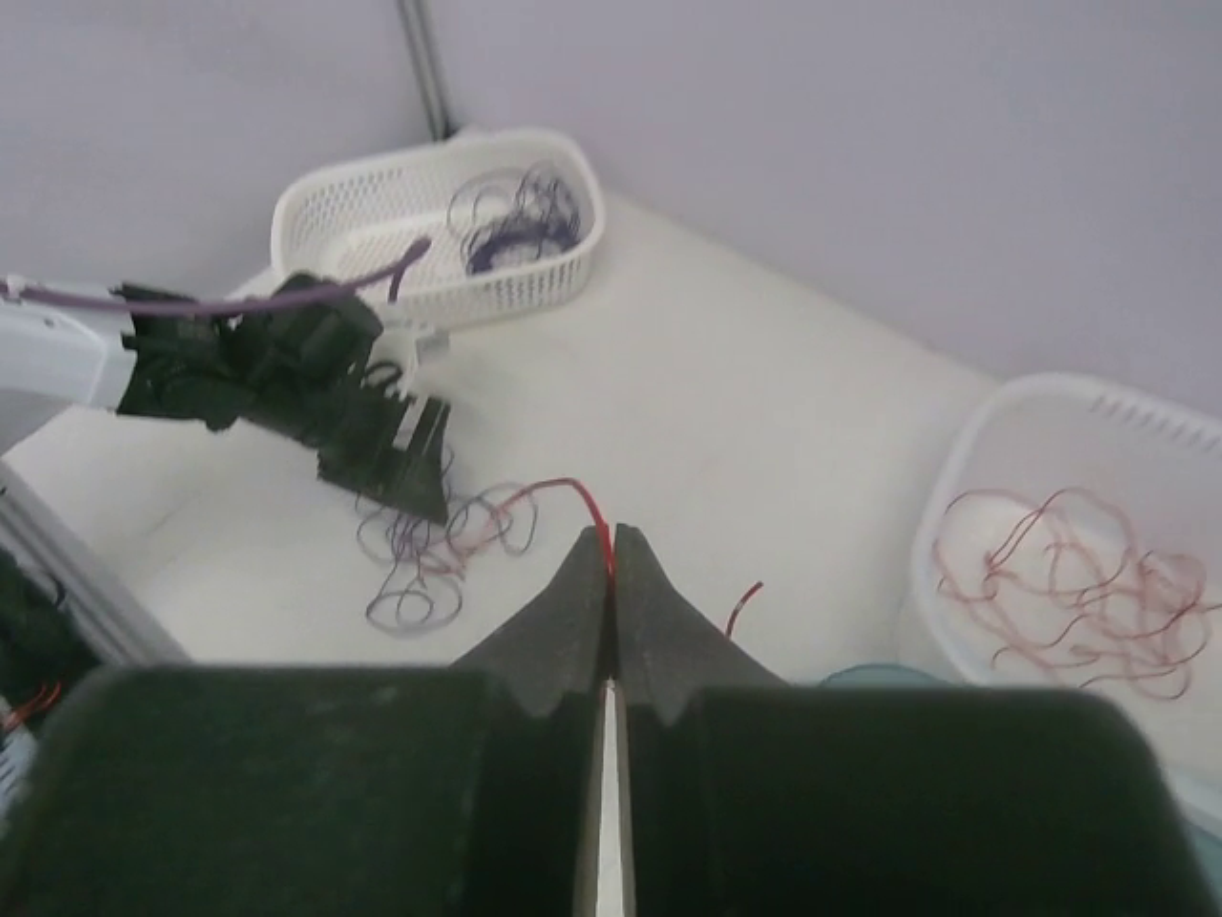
How long is the white basket @ 346,218 from one end to the other?
A) 356 mm B) 540 mm
A
